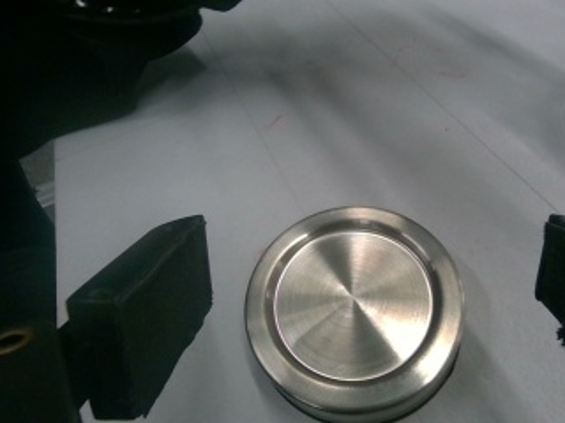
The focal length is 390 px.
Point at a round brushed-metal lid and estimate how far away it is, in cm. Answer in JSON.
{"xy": [355, 298], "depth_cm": 12.5}
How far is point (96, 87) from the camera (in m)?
0.214
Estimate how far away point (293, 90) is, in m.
0.224
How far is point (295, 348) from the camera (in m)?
0.118
